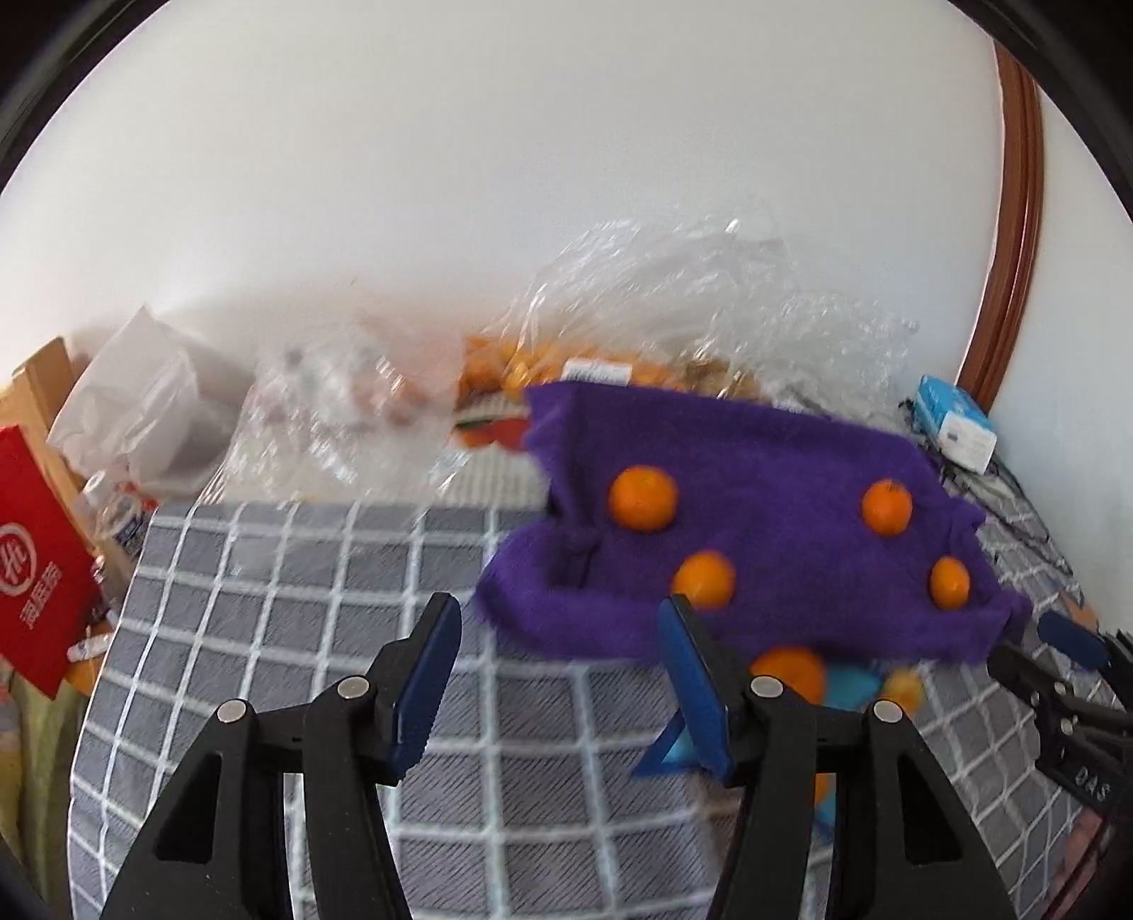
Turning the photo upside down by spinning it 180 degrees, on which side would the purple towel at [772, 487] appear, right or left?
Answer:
left
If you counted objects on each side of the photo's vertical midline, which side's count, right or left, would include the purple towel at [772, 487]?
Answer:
right
